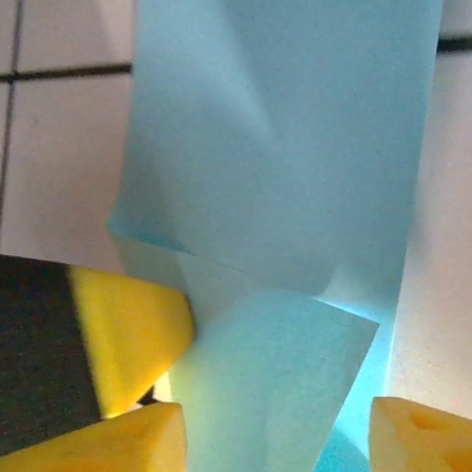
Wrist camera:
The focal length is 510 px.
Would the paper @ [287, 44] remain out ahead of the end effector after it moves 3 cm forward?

yep

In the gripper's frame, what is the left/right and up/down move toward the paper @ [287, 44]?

0.4 cm right, then 6.1 cm up

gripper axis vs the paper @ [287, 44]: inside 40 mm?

nope

